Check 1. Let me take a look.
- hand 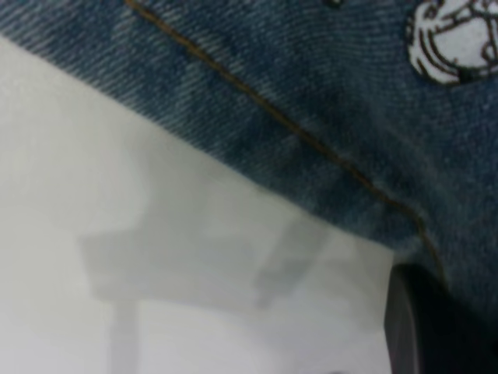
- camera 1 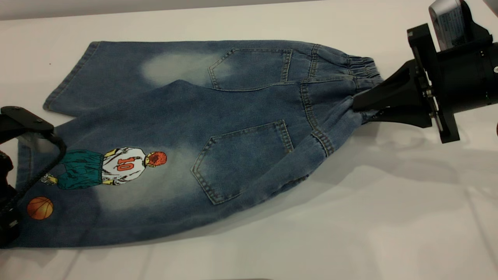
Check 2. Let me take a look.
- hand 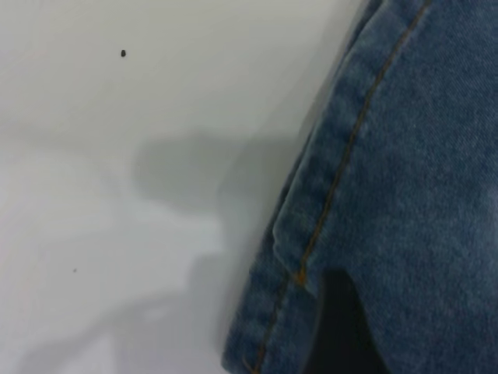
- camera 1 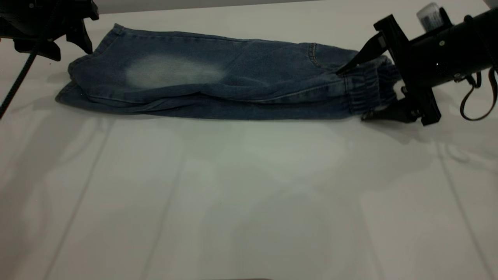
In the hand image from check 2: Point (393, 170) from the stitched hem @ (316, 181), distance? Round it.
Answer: Just about 0.03 m.
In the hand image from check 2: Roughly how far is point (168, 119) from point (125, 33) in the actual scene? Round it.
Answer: Approximately 0.04 m.
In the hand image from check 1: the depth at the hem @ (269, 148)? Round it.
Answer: 0.12 m, roughly.
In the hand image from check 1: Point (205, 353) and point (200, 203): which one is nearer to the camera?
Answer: Point (200, 203), I think.
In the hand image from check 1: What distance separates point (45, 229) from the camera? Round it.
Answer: 0.14 m or so.
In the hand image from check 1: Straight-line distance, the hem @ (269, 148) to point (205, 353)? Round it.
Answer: ~0.08 m
